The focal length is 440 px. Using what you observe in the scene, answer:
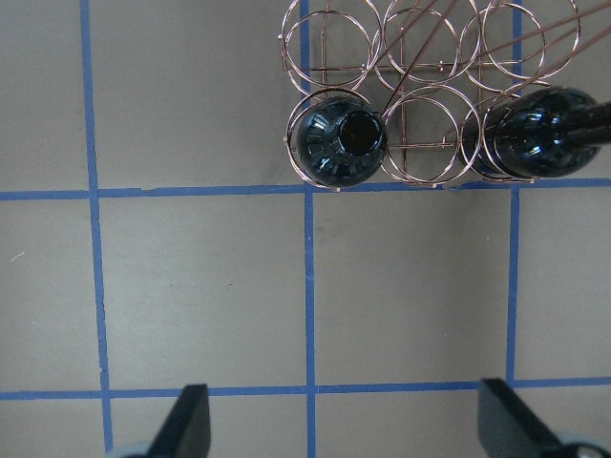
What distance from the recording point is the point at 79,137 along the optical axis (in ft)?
1.632

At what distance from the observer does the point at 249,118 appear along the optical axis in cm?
49.8

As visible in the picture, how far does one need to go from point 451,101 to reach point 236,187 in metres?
0.262

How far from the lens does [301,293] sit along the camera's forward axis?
518mm

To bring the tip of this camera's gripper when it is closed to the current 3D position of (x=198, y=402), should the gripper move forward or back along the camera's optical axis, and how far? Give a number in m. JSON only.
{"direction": "back", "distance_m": 0.029}

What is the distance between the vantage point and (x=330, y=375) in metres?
0.527

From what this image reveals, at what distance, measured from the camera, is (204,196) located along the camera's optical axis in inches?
19.90

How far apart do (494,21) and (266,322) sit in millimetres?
430

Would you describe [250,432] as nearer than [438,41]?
No

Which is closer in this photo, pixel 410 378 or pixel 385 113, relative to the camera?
pixel 385 113

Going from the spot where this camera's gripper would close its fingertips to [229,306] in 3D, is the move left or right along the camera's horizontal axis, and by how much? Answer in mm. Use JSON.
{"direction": "left", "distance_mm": 107}

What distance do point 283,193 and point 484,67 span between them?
10.56 inches

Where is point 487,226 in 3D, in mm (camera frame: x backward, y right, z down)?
(-512, 205, 1)

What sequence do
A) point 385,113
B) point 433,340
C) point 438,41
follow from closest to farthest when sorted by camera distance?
1. point 385,113
2. point 438,41
3. point 433,340

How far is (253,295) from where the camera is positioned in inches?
20.36

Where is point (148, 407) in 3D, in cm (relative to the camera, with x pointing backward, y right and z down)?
(-52.9, -19.6, 21.9)

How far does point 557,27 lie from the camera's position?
49.4 centimetres

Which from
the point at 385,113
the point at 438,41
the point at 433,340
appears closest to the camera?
the point at 385,113

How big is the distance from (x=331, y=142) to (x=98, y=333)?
0.402m

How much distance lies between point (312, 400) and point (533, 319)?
280 millimetres

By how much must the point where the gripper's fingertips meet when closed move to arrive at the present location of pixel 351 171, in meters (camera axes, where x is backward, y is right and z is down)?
(-0.178, 0.020, -0.102)

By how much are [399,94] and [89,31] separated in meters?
0.353

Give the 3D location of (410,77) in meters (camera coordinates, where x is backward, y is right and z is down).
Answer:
(-0.491, 0.111, -0.165)

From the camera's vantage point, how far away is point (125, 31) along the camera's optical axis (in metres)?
0.487

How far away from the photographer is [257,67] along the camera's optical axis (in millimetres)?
493

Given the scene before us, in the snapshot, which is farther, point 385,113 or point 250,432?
point 250,432

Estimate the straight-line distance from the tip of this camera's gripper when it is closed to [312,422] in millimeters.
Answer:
414
